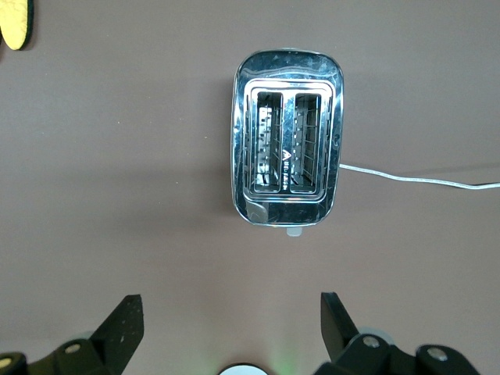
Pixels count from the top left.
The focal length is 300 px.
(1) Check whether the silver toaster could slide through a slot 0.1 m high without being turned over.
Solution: Nope.
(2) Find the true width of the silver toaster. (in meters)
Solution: 0.154 m.
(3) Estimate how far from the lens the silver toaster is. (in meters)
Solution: 0.412 m.
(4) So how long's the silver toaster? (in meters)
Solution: 0.244 m.
